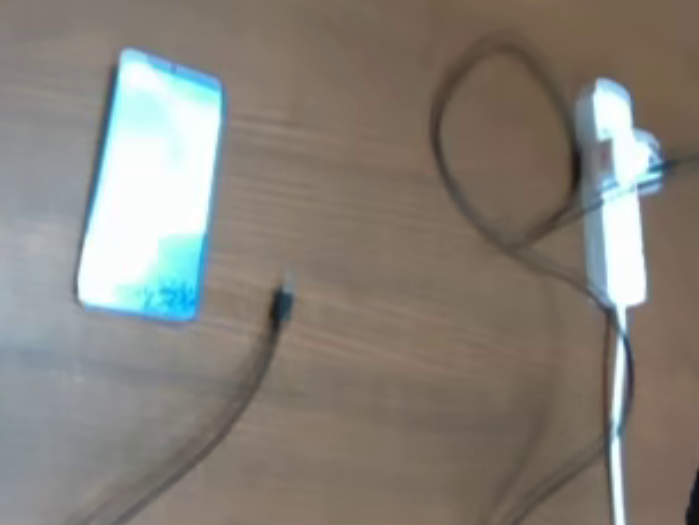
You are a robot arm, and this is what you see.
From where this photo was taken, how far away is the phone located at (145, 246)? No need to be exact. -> 45 cm
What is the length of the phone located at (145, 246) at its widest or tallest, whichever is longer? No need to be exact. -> 16 cm
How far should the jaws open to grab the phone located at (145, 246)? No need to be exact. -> 7 cm
